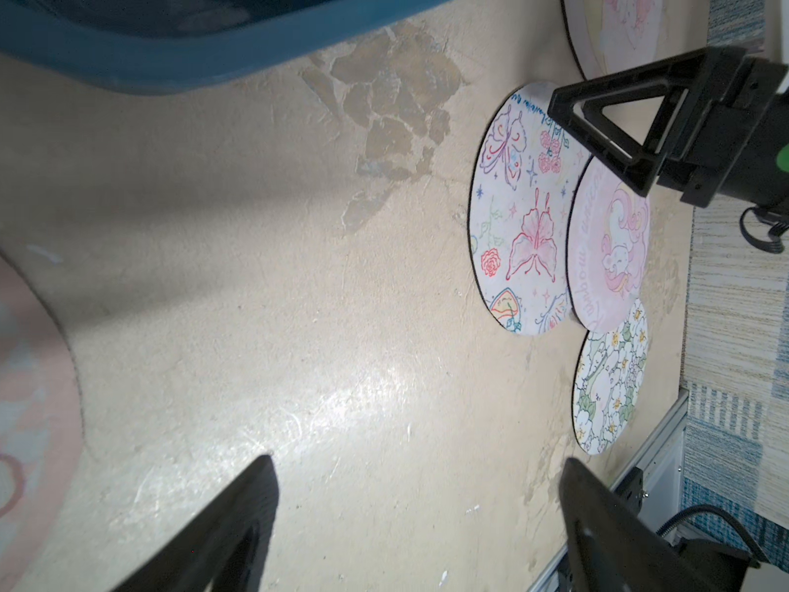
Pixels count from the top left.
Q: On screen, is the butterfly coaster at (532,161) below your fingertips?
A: no
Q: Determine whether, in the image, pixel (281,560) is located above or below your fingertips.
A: below
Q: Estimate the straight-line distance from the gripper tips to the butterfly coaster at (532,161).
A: 216 millimeters
